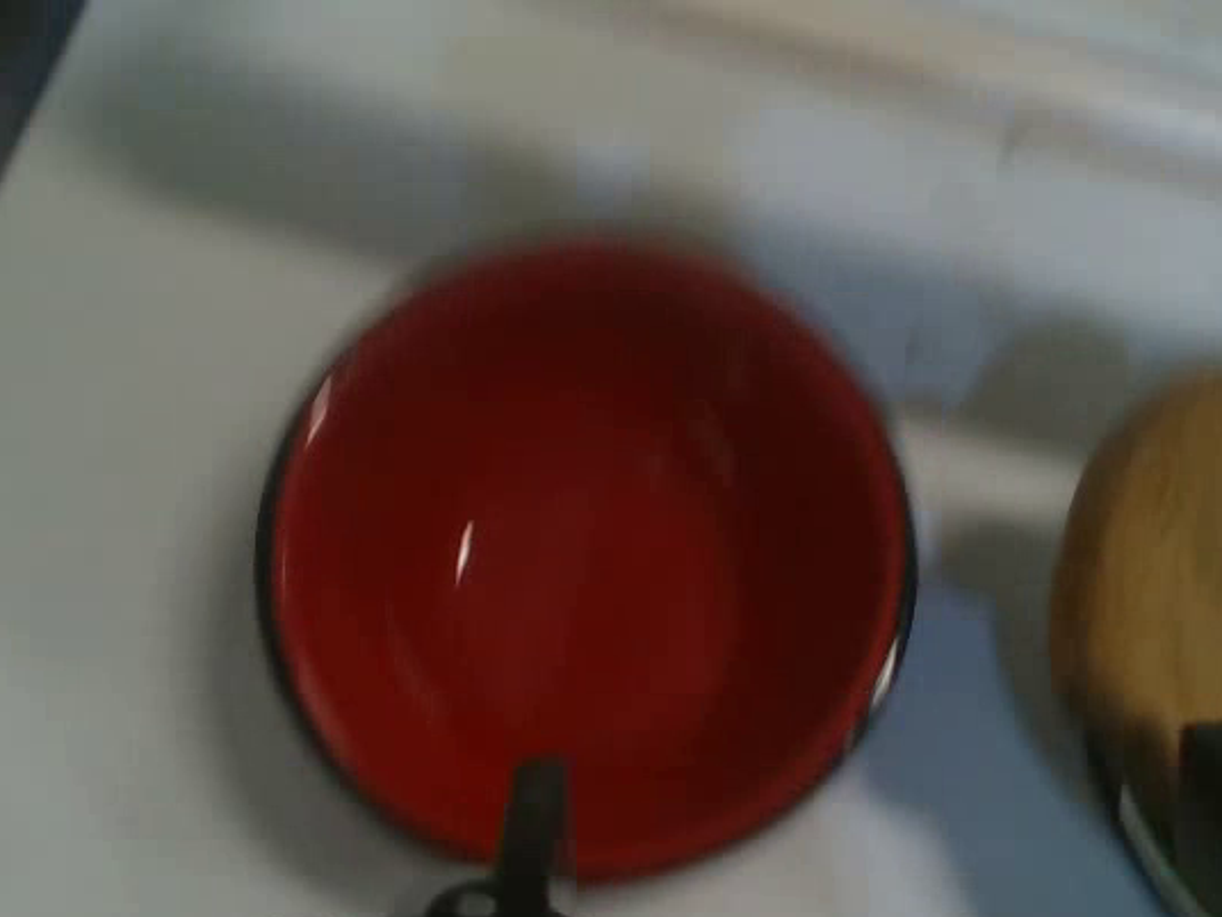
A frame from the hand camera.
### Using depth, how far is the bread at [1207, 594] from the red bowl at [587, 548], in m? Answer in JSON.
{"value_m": 0.155}

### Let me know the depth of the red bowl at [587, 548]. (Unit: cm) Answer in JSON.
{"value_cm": 37.6}

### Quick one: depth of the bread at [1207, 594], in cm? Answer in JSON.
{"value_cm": 30.8}

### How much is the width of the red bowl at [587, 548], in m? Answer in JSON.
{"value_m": 0.158}

